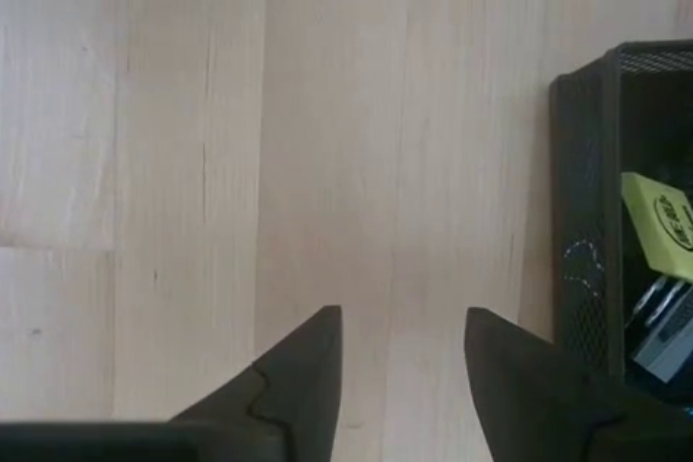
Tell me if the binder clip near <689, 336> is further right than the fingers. yes
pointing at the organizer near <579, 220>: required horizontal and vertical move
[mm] right by 58mm / up by 17mm
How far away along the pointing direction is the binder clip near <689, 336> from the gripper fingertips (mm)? 26mm
